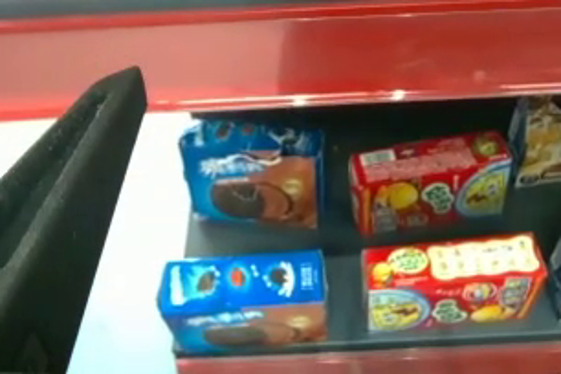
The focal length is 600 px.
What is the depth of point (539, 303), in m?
0.532
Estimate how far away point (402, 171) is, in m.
0.532
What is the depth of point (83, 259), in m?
0.097
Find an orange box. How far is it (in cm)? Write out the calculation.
Position in the image: (453, 283)
Edge pixels: (367, 291), (545, 273)
Apparent size = √((545 - 367)² + (291 - 273)²) = 179 px
Actual size ≈ 14.3 cm
Distance from the camera = focal length × actual size / apparent size = 600 × 14.3 / 179 = 47.9 cm
